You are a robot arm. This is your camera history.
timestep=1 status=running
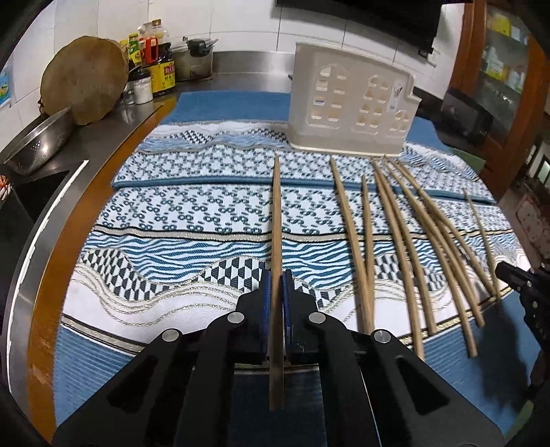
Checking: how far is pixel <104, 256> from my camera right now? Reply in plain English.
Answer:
Around 14.0 cm.
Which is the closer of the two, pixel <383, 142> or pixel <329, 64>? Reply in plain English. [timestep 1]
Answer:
The closer one is pixel <329, 64>.
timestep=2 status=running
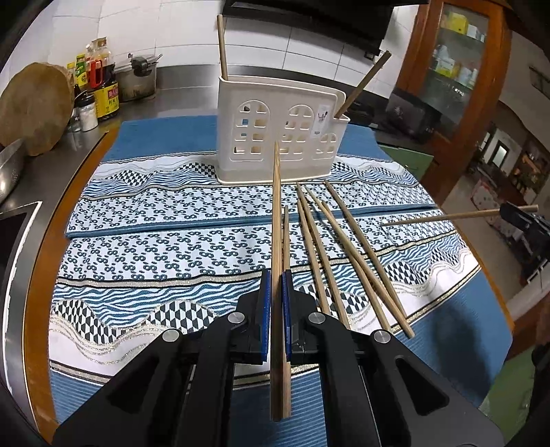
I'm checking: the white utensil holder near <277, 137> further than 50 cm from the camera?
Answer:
No
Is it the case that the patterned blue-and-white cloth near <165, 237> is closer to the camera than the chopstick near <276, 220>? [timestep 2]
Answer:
No
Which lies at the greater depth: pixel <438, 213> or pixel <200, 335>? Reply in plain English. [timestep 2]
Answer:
Pixel <438, 213>, I'd say.
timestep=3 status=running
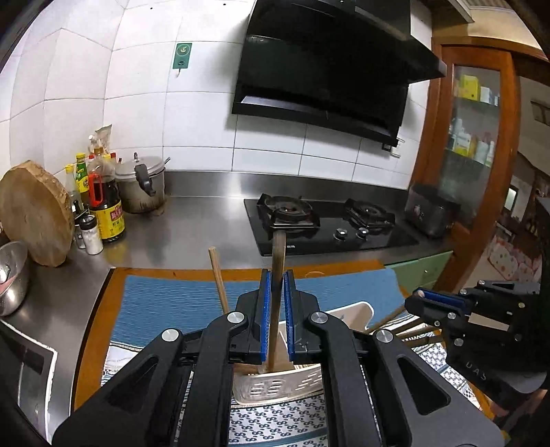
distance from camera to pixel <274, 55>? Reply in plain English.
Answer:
I'd estimate 66.2 cm.
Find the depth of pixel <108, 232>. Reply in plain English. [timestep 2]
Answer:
Depth: 19.2 cm.
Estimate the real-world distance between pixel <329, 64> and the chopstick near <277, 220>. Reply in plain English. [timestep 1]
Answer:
~18.5 cm
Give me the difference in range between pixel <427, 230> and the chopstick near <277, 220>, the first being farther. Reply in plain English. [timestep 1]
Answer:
Depth difference is 2.5 cm.
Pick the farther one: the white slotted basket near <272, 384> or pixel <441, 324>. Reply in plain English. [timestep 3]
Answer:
The white slotted basket near <272, 384> is farther.
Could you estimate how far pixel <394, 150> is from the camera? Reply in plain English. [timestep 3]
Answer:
About 110.6 cm.
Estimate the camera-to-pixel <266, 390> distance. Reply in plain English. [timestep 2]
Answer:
It's about 13.1 cm away.
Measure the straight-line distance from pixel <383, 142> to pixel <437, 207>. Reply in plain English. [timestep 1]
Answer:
I'd say 12.6 cm.
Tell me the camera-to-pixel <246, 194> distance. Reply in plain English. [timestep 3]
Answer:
About 99.3 cm.
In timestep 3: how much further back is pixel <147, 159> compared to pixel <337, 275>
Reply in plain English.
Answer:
20.4 cm more distance.
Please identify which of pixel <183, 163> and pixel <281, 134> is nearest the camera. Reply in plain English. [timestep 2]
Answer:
Pixel <281, 134> is nearer the lens.
